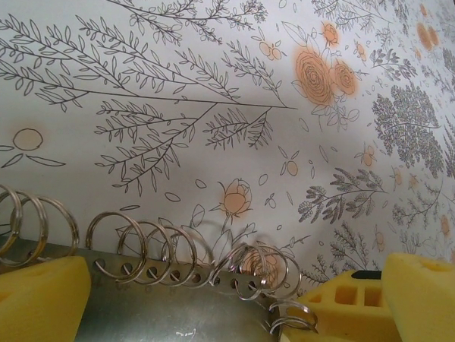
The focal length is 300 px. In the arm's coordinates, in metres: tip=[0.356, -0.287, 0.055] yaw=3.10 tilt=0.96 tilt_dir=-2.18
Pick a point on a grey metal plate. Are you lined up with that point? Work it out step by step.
Grey metal plate: at (131, 311)
Going straight down, the gripper lands at: (179, 265)
Gap right in the image ≈ -0.018 m
Gap up in the image ≈ -0.016 m
Image right, in the arm's axes = (cos(yaw), sin(yaw)) = (cos(3.10), sin(3.10)) = (-0.999, 0.042)
Image up, in the arm's axes = (-sin(yaw), cos(yaw)) = (-0.042, -0.999)
Move = gap right * image right + gap up * image up = -0.018 * (-0.999, 0.042) + (-0.016) * (-0.042, -0.999) = (0.019, 0.015) m
New position = tip + move = (0.356, -0.287) + (0.019, 0.015) = (0.375, -0.272) m
Length of the move = sqrt(0.019^2 + 0.015^2) = 0.024 m
Lined up (within 0.02 m)? 0.024 >= 0.02, so no
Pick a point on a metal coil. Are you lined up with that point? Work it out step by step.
Metal coil: at (244, 254)
Going straight down, the gripper lands at: (179, 265)
Gap right in the image ≈ 0.035 m
Gap up in the image ≈ 0.004 m
Image right, in the arm's axes = (cos(yaw), sin(yaw)) = (cos(3.10), sin(3.10)) = (-0.999, 0.042)
Image up, in the arm's axes = (-sin(yaw), cos(yaw)) = (-0.042, -0.999)
Move = gap right * image right + gap up * image up = 0.035 * (-0.999, 0.042) + 0.004 * (-0.042, -0.999) = (-0.035, -0.003) m
New position = tip + move = (0.356, -0.287) + (-0.035, -0.003) = (0.321, -0.290) m
Length of the move = sqrt((-0.035)^2 + (-0.003)^2) = 0.035 m
Lined up (within 0.02 m)? 0.035 >= 0.02, so no
